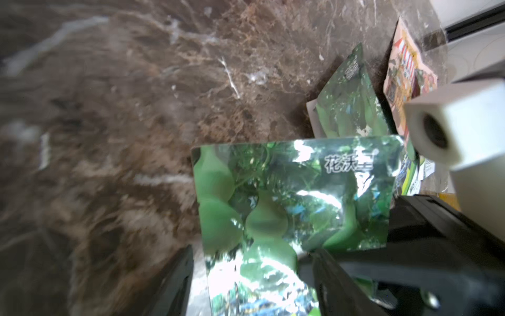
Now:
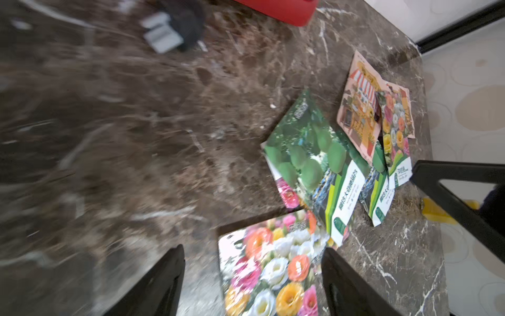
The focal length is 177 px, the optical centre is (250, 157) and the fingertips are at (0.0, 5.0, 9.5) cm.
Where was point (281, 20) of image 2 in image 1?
out of view
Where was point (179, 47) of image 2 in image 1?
out of view
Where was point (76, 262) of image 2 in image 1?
[38, 246]
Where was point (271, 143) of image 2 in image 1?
[320, 103]
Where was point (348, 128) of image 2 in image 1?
[391, 103]
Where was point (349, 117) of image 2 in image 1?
[393, 91]
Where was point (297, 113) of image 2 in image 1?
[348, 73]
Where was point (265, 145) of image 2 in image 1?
[314, 104]
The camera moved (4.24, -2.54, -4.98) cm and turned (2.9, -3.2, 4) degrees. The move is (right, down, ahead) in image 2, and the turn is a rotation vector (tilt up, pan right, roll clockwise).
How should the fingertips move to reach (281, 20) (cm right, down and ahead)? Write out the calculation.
In image 1: out of view, so can't triangulate
Estimated depth ≈ 21.7 cm
Right of the camera ≈ 3.8 cm
Down from the camera ≈ -15.7 cm
Offset = (right, down, depth) - fingertips = (3.8, -15.7, 21.7) - (0.0, 5.0, 9.5) = (3.8, -20.7, 12.2) cm
Would closing now pinch that exact spot? no
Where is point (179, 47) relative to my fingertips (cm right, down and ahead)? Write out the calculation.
In image 1: out of view, so can't triangulate
Estimated depth ≈ 15.1 cm
Right of the camera ≈ -6.0 cm
Down from the camera ≈ -8.8 cm
Offset = (right, down, depth) - fingertips = (-6.0, -8.8, 15.1) - (0.0, 5.0, 9.5) = (-6.0, -13.8, 5.6) cm
Would closing now pinch that exact spot? no
